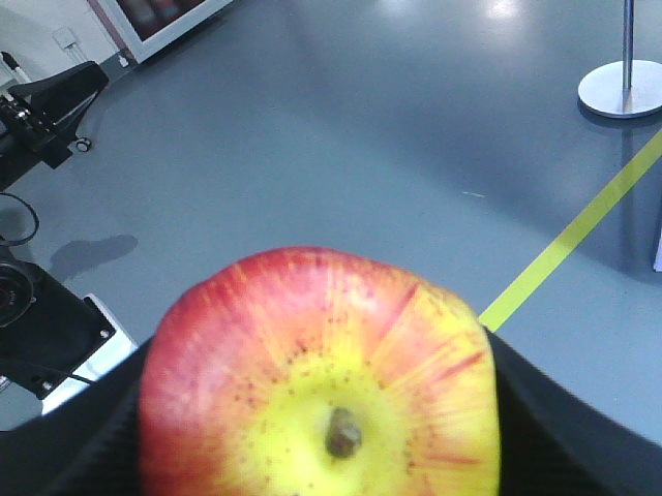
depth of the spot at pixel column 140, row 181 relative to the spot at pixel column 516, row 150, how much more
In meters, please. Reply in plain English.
From the viewpoint, the spot at pixel column 140, row 181 is farther than the spot at pixel column 516, row 150 by approximately 0.60 m.

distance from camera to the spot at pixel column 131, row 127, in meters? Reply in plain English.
Measured from the camera, the spot at pixel column 131, row 127 is 2.63 m away.

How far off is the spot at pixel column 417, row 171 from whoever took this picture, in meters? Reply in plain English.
From where the picture was taken, the spot at pixel column 417, row 171 is about 1.74 m away.

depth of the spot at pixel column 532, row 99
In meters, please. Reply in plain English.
From the viewpoint of this photo, the spot at pixel column 532, row 99 is 1.82 m away.

